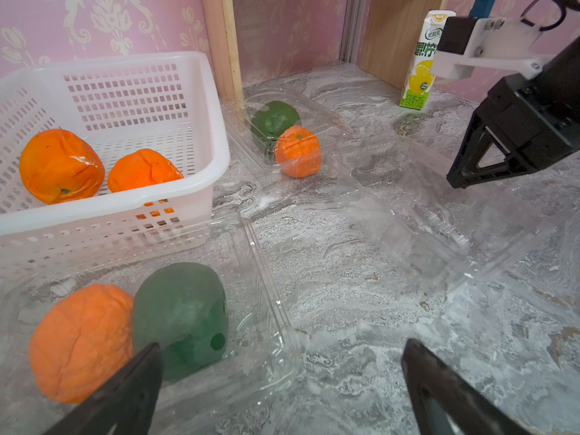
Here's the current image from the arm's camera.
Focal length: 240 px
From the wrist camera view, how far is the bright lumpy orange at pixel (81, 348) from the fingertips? My estimate: 13.0 centimeters.
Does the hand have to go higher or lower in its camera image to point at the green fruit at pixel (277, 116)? Shift up, then it points at the green fruit at pixel (277, 116).
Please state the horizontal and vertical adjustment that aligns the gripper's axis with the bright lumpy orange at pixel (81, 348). The sideways and vertical offset from the gripper's axis to the bright lumpy orange at pixel (81, 348) is 11.9 centimeters to the left and 4.3 centimeters down.
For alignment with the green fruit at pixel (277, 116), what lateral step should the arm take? From here, 0.8 centimeters to the left.
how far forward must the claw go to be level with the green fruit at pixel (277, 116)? 30.1 centimeters in the pointing direction.
